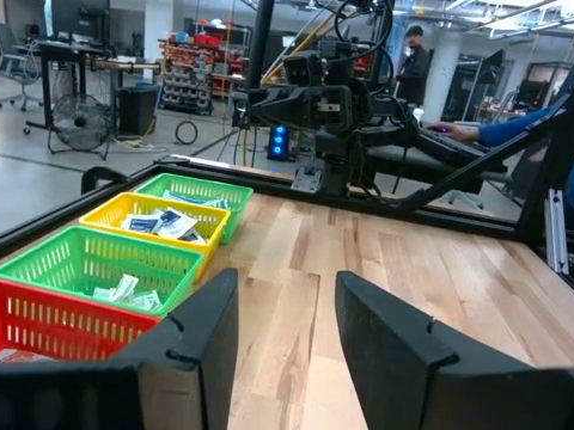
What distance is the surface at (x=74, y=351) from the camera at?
From the lens, the surface at (x=74, y=351) is about 0.295 m away.
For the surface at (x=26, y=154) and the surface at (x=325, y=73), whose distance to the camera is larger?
Looking at the surface at (x=26, y=154) and the surface at (x=325, y=73), the one further back is the surface at (x=26, y=154).
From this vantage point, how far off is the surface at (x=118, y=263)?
By my estimate, the surface at (x=118, y=263) is 0.376 m from the camera.
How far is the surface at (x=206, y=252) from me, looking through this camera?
From the viewpoint of this photo, the surface at (x=206, y=252) is 0.371 m away.
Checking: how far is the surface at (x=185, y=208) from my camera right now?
The scene depth at the surface at (x=185, y=208) is 0.467 m.
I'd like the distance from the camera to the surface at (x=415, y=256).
The estimated depth of the surface at (x=415, y=256) from the camera is 0.505 m.
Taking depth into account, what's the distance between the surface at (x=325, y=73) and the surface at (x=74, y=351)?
The distance from the surface at (x=325, y=73) to the surface at (x=74, y=351) is 0.458 m.
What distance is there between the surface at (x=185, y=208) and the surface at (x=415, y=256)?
Straight-line distance, the surface at (x=185, y=208) to the surface at (x=415, y=256): 0.295 m.
